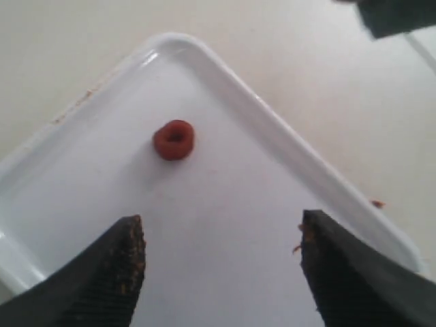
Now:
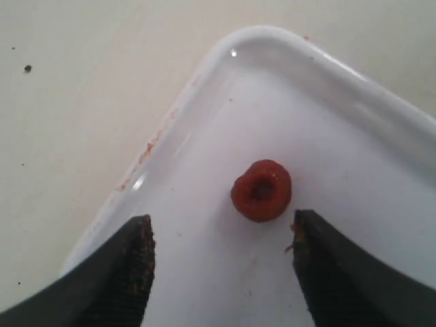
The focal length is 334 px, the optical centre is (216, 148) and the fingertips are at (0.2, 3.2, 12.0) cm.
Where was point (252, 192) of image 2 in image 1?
[169, 136]
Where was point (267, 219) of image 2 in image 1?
[177, 158]
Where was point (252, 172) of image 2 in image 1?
[171, 124]
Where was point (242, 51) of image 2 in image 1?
[171, 47]
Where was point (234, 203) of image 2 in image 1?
[154, 143]
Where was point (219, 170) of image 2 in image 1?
[141, 124]
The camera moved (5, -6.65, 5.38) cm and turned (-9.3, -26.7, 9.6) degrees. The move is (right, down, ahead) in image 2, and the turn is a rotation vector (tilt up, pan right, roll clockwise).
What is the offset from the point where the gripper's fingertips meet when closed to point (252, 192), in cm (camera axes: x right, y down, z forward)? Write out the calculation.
Same point in image 1: (169, 136)
Lens distortion: small
Corrected for the turn = (169, 136) rotated by (9.3, 26.7, -9.6) degrees = (323, 73)
Shift in y = 73 - 192 = -119 px
Pixels from centre = 73 - 148 = -75 px
Depth = (focal length · move down - pixels from centre · move ahead) / shift = (334 · (-6.65) - (-75) · 5.38) / (-119) = (-2221.1 - (-403.5)) / (-119) = -1817.6 / (-119) = 15.3 cm
Right of the camera = (x - centre x) · depth / focal length = (252 - 216) · 15.3 / 334 = 1.6 cm
Down from the camera = (y - centre y) · depth / focal length = (192 - 148) · 15.3 / 334 = 2.0 cm
Offset = (right, down, depth) - fingertips = (1.6, 2.0, 15.3) - (0.2, 3.2, 12.0) = (1.4, -1.2, 3.3) cm
Would closing now pinch that exact spot? no
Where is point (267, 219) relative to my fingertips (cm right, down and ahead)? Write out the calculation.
Same point in image 1: (177, 158)
Lens distortion: small
Corrected for the turn = (177, 158) rotated by (9.3, 26.7, -9.6) degrees = (335, 95)
Shift in y = 95 - 219 = -124 px
Pixels from centre = 95 - 148 = -53 px
Depth = (focal length · move down - pixels from centre · move ahead) / shift = (334 · (-6.65) - (-53) · 5.38) / (-124) = (-2221.1 - (-285.14)) / (-124) = -1935.96 / (-124) = 15.6 cm
Right of the camera = (x - centre x) · depth / focal length = (267 - 216) · 15.6 / 334 = 2.4 cm
Down from the camera = (y - centre y) · depth / focal length = (219 - 148) · 15.6 / 334 = 3.3 cm
Offset = (right, down, depth) - fingertips = (2.4, 3.3, 15.6) - (0.2, 3.2, 12.0) = (2.2, 0.1, 3.6) cm
Would closing now pinch that exact spot? no
